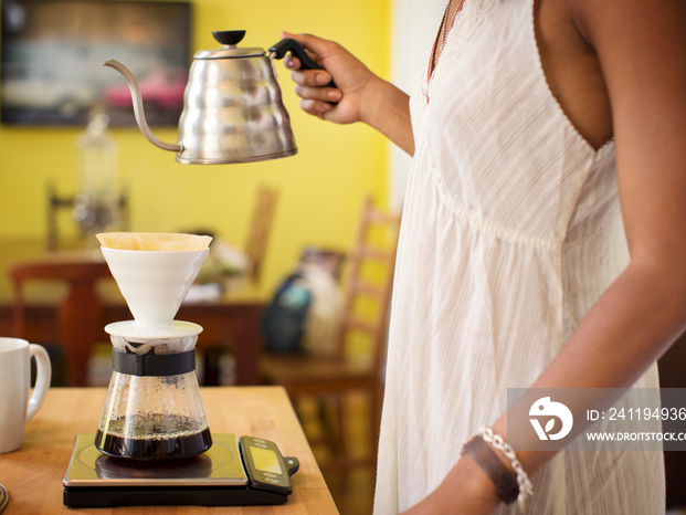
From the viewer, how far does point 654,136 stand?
574mm

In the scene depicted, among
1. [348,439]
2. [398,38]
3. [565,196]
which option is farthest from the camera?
[398,38]

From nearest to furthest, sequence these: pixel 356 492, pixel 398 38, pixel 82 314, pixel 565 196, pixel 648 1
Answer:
pixel 648 1 → pixel 565 196 → pixel 82 314 → pixel 356 492 → pixel 398 38

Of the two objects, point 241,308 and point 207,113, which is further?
point 241,308

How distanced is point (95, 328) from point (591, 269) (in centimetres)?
165

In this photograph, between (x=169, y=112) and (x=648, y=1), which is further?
(x=169, y=112)

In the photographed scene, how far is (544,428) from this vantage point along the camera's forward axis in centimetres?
62

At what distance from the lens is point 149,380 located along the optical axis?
0.82 m

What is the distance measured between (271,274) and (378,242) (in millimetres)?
704

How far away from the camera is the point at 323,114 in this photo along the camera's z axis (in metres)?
1.05

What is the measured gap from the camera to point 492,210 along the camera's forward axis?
77cm

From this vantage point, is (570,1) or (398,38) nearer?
(570,1)

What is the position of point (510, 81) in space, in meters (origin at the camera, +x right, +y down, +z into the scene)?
(0.16, -0.16, 0.72)

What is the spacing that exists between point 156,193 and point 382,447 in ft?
12.2

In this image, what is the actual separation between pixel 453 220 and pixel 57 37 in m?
3.98

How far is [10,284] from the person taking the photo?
254cm

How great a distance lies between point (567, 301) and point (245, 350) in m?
1.73

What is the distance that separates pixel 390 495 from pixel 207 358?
2.51 m

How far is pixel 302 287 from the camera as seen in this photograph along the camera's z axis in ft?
10.3

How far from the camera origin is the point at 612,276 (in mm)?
807

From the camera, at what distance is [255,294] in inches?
98.7

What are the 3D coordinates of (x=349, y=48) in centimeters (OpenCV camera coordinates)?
(4, -122, 452)

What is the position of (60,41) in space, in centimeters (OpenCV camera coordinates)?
(-154, -118, 422)
